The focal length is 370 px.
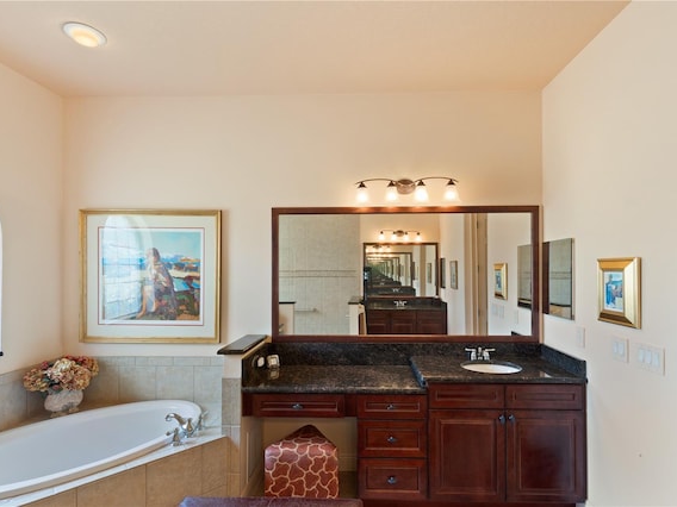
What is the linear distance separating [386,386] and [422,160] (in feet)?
5.22

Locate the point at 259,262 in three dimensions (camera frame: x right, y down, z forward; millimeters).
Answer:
(-580, 66, 2782)

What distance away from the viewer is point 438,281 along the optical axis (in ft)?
8.98

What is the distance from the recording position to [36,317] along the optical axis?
105 inches

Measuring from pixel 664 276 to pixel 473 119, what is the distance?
1608mm

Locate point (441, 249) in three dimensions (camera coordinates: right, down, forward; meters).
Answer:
(0.77, -0.03, 2.74)

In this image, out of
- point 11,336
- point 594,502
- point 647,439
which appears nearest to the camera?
point 647,439

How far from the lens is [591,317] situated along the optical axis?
2.06 meters

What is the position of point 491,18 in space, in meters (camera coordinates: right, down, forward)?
(0.78, -1.19, 1.85)

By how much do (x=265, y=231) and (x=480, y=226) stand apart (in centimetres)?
159

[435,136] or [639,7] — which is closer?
[639,7]

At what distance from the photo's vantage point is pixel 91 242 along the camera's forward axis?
2851mm

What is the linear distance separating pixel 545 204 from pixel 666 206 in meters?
1.07

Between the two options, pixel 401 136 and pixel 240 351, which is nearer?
pixel 240 351

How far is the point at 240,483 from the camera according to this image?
2268 mm

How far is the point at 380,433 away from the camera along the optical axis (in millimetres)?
2205

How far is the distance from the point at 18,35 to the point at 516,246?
3282mm

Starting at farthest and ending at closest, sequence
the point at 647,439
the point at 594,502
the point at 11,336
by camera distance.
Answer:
1. the point at 11,336
2. the point at 594,502
3. the point at 647,439

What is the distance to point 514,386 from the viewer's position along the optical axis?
2.16 m

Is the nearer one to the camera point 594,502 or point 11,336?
point 594,502

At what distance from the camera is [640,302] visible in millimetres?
1663

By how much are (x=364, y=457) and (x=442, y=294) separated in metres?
1.21

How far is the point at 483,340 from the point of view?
2.66 meters
